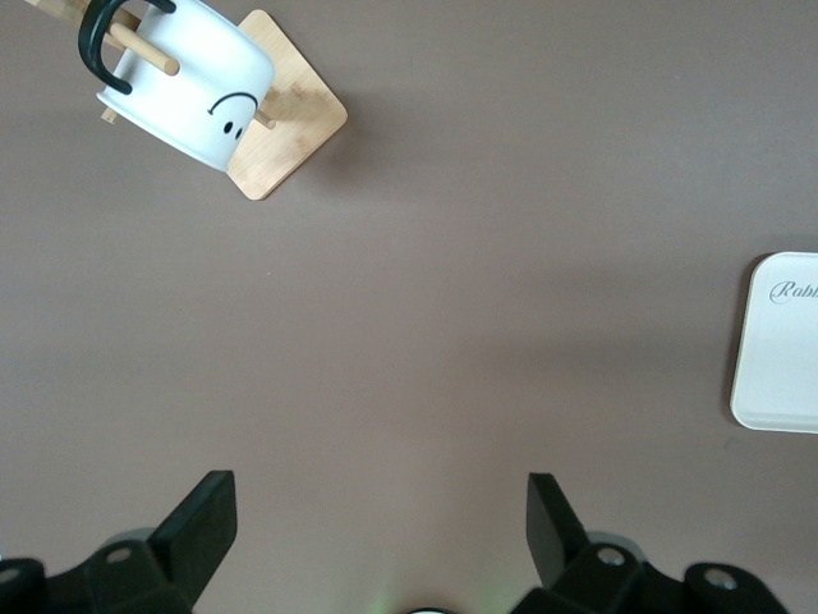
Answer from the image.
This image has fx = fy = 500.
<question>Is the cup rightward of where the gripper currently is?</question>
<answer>No</answer>
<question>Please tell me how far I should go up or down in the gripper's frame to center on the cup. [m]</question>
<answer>up by 0.182</answer>
